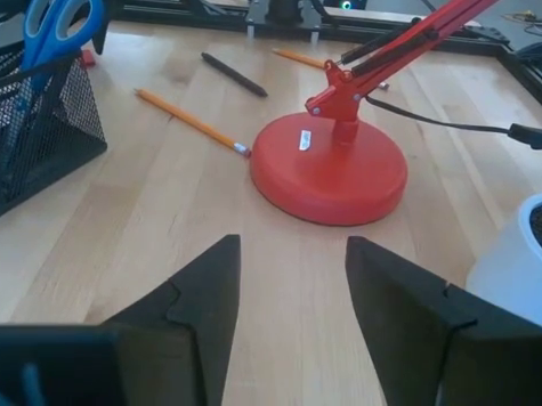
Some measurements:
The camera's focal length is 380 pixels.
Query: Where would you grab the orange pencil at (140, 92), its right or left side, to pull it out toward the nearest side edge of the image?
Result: left
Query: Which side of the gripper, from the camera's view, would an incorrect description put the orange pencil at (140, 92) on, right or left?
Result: right
